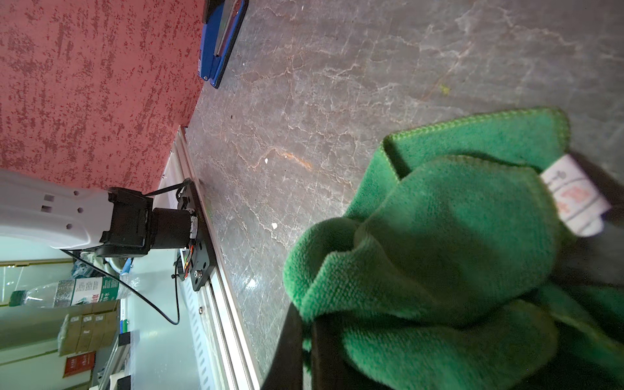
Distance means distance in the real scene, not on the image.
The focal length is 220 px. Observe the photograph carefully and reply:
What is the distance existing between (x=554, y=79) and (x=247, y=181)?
0.288 metres

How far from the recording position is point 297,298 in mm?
86

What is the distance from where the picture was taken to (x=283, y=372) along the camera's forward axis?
61mm

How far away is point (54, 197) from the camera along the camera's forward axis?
244 millimetres

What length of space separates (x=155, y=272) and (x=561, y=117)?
2.289 ft

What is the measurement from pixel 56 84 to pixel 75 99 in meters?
0.033

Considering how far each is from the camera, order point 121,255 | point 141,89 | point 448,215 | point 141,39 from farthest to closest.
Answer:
point 141,89 → point 141,39 → point 121,255 → point 448,215

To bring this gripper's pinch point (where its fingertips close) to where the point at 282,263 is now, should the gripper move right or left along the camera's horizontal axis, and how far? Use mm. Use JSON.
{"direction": "left", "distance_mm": 27}

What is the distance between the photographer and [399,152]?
15.4 cm

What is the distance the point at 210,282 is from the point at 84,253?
156 mm

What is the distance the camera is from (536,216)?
9.7cm

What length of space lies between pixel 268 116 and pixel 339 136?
12.9 centimetres

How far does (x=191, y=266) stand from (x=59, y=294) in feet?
1.553

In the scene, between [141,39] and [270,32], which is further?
[141,39]

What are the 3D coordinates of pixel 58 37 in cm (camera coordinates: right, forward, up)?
(-44.9, 39.2, 25.7)

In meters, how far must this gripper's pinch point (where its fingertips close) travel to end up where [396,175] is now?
0.099

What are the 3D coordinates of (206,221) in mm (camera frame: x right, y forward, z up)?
(-177, 382, -50)

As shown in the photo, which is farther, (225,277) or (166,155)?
(166,155)

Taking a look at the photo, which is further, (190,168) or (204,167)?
(190,168)

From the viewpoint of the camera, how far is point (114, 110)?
49.3cm

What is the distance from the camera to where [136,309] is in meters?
0.603

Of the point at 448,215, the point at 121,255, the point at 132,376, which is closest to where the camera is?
the point at 448,215

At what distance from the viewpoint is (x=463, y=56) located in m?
0.142

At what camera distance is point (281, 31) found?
0.299 metres

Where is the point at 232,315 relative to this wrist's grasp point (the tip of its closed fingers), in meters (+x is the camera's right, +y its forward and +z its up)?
(-0.098, 0.189, -0.100)

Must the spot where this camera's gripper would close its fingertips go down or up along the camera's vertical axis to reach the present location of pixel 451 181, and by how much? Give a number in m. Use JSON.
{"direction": "up", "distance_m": 0.055}

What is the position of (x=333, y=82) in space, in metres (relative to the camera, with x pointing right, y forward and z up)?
(0.025, 0.219, 0.101)
